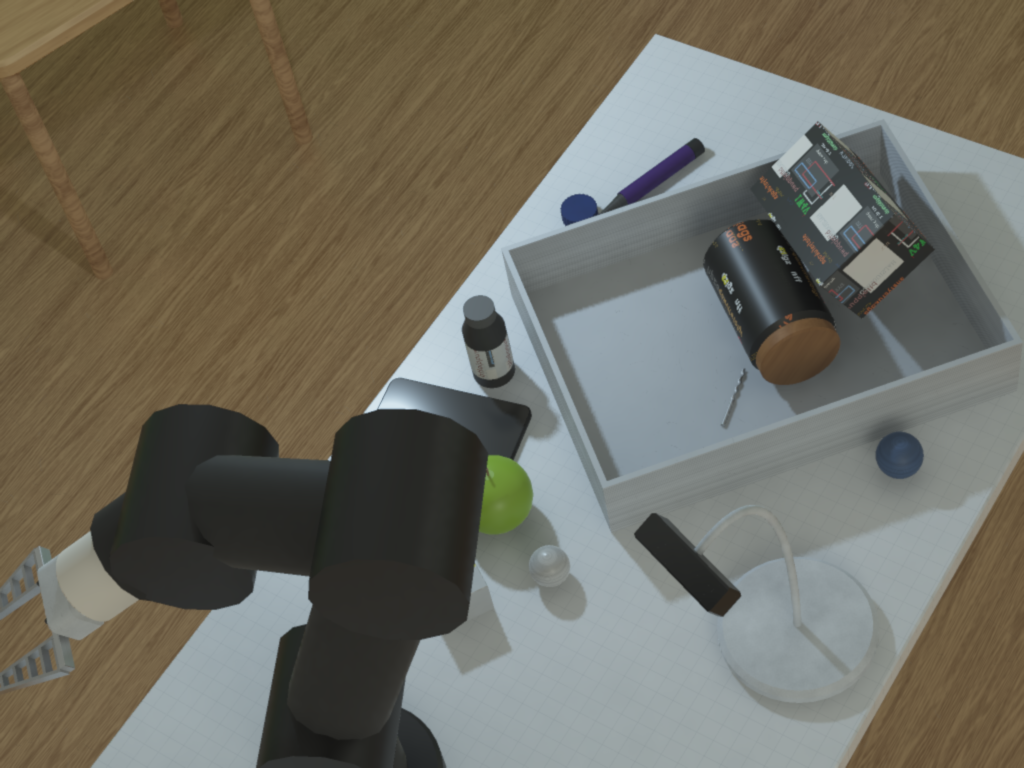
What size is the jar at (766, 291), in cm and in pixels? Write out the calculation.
Physical size: about 16.2 cm
Edge pixels: (733, 225), (811, 377)
Size in pixels = sqrt((811 - 733)^2 + (377 - 225)^2) = 171 px
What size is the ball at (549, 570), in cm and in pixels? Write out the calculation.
Physical size: about 3.6 cm
Edge pixels: (549, 545), (549, 586)
Size in pixels = 586 - 545 = 41 px
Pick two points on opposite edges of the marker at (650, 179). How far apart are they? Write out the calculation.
Physical size: about 13.1 cm
Edge pixels: (603, 213), (702, 143)
Size in pixels = sqrt((702 - 603)^2 + (213 - 143)^2) = 121 px
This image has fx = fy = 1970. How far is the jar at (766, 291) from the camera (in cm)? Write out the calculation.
Depth = focal length * physical size / size in pixels = 1970 * 16.2 / 171 = 186.6 cm
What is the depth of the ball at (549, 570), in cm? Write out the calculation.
Depth = focal length * physical size / size in pixels = 1970 * 3.6 / 41 = 173.0 cm
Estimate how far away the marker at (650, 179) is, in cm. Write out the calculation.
Depth = focal length * physical size / size in pixels = 1970 * 13.1 / 121 = 213.3 cm
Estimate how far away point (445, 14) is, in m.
3.215
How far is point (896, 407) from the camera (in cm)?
177.9
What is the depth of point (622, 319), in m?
1.929
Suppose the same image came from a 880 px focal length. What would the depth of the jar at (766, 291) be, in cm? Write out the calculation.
Depth = focal length * physical size / size in pixels = 880 * 16.2 / 171 = 83.4 cm
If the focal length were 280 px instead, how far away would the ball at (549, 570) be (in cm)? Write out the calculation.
Depth = focal length * physical size / size in pixels = 280 * 3.6 / 41 = 24.6 cm
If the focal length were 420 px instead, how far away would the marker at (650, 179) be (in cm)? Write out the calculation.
Depth = focal length * physical size / size in pixels = 420 * 13.1 / 121 = 45.5 cm
